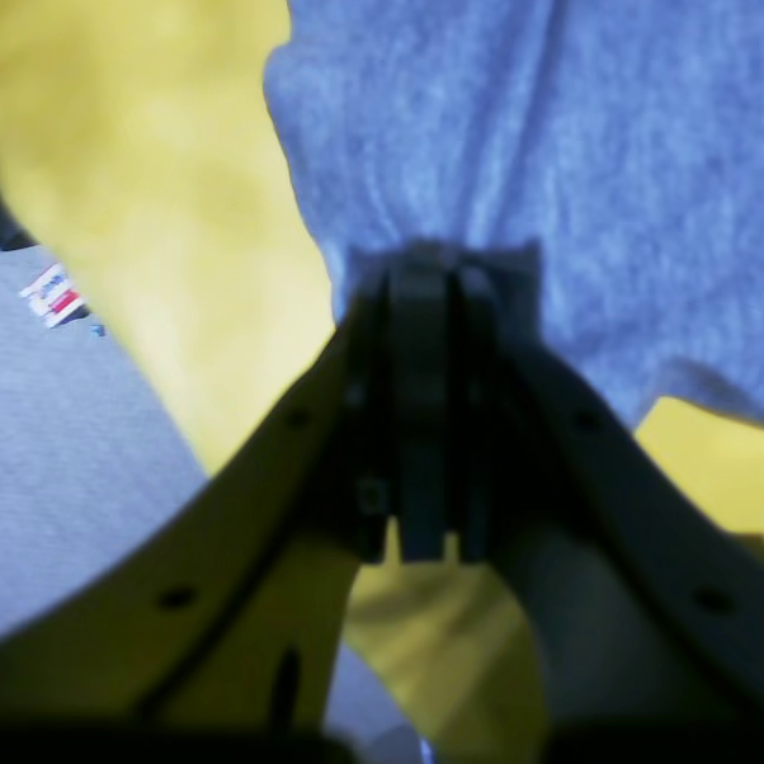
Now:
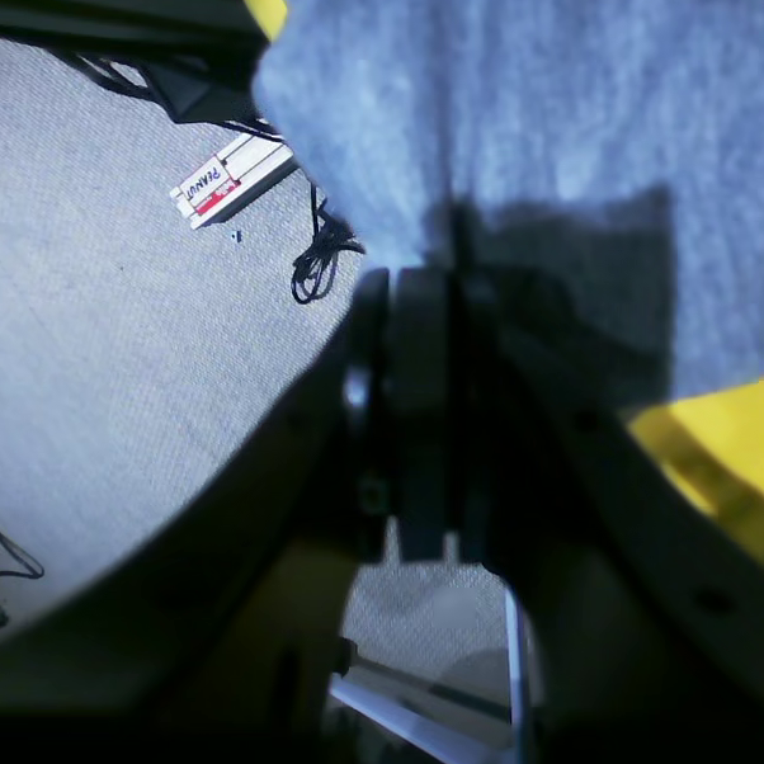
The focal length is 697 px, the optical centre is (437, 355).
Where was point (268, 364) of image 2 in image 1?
[140, 457]
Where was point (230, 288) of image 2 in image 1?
[93, 383]
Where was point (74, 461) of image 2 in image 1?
out of view
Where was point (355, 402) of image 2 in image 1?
on the gripper
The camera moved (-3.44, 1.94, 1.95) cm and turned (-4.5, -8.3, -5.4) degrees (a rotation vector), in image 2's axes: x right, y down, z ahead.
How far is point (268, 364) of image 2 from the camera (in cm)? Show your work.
In image 1: (140, 457)
Lens distortion: small
With the camera's turn undone = (140, 457) rotated by (4.5, 8.3, 5.4) degrees = (249, 376)
Shift in x = 249 − 268 = -19 px
Pixels from centre = 249 − 437 = -188 px
Depth = (focal length × move right − pixels from centre × move ahead) ÷ shift = (697 × (-3.44) − (-188) × 1.95) ÷ (-19) = (-2397.68 − (-366.6)) ÷ (-19) = -2031.08 ÷ (-19) = 106.9 cm
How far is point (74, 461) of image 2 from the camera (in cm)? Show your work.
In image 1: out of view, so can't triangulate
Depth ≈ 122.8 cm
